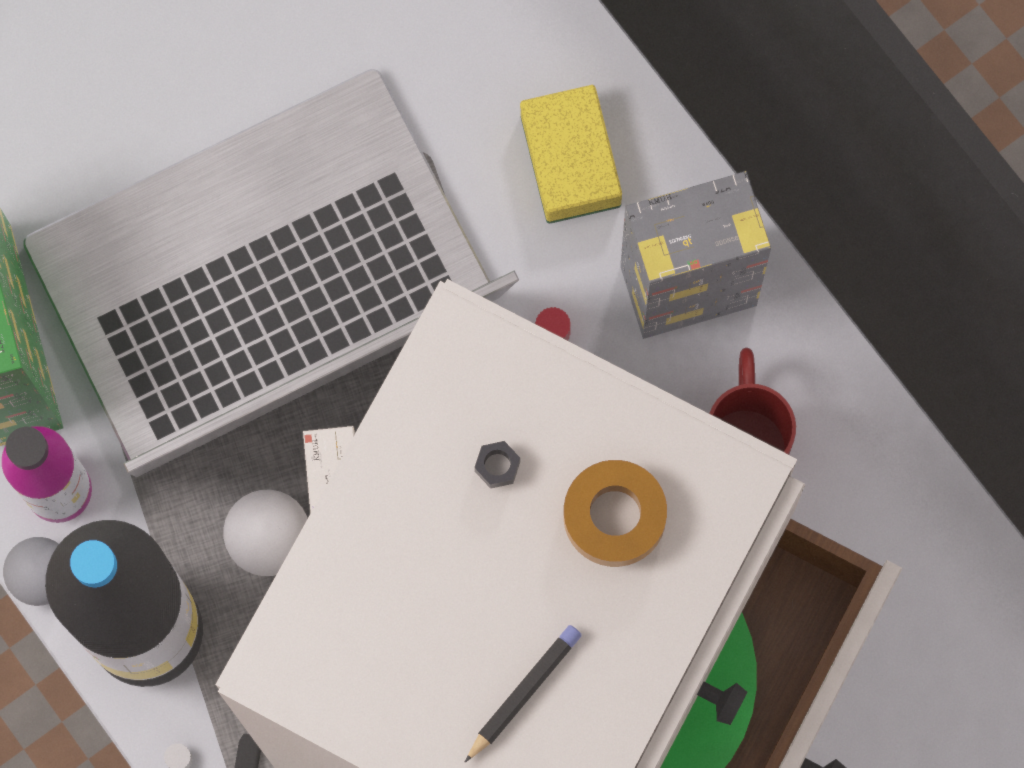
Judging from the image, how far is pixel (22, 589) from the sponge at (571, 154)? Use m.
0.55
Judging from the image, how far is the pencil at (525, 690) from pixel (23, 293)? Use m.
0.71
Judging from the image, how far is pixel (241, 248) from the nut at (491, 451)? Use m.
0.59
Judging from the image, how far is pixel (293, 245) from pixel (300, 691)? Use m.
0.63
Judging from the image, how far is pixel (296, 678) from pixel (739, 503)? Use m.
0.30
